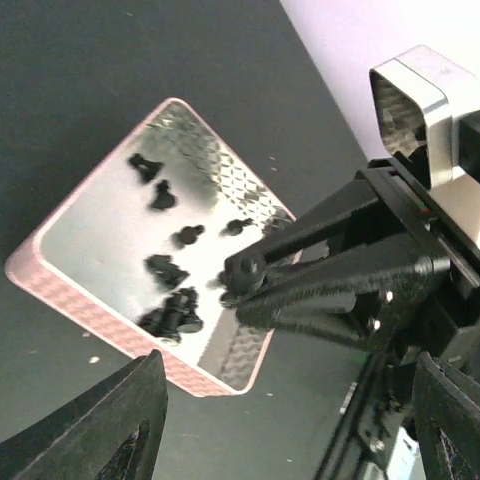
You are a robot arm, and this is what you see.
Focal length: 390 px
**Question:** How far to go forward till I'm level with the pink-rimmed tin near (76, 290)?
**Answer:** ~4.3 in

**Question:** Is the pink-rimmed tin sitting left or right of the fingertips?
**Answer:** Left

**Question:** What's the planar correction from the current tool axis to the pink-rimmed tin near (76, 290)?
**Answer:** Left: 4.7 in and down: 1.8 in

